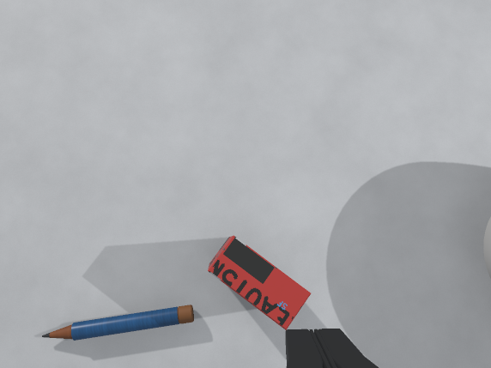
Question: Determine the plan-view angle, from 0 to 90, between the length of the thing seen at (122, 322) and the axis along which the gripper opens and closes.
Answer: 7°.

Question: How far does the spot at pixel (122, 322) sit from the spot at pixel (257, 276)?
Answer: 5 inches.

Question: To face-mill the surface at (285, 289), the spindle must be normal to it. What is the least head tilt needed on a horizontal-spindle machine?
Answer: 90°.

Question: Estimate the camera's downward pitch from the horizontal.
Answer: 81°.

